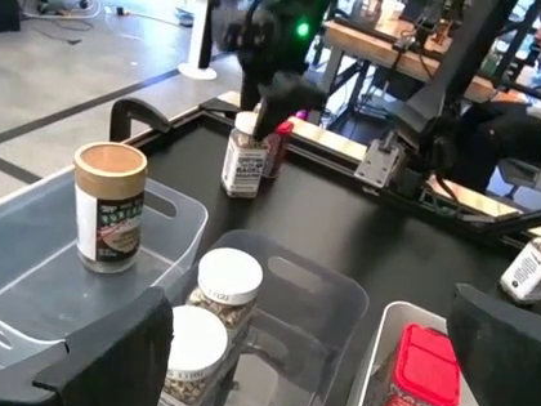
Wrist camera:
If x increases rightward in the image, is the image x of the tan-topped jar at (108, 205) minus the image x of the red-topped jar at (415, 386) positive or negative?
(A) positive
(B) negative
B
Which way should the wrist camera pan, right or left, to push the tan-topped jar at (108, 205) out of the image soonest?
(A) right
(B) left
A
